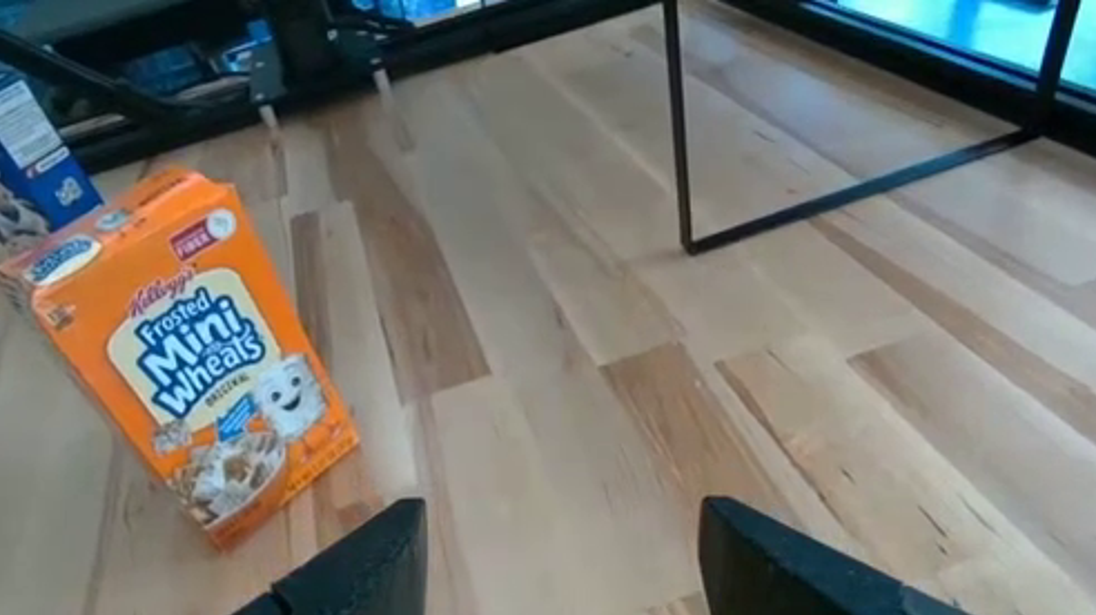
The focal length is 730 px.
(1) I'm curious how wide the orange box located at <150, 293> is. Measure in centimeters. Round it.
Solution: 7
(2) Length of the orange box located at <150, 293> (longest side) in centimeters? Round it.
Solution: 13
